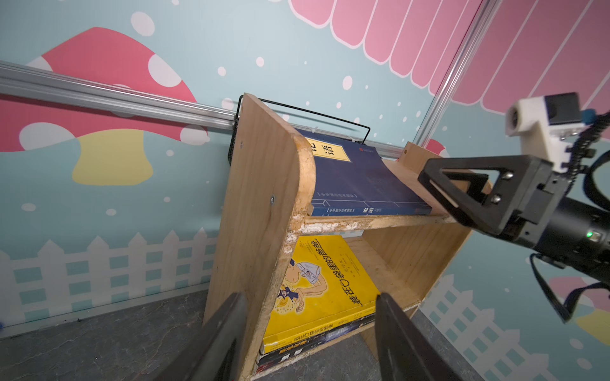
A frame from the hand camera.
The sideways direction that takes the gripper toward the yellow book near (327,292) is right.
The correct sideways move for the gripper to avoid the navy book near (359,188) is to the left.
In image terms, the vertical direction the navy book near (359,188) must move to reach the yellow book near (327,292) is down.
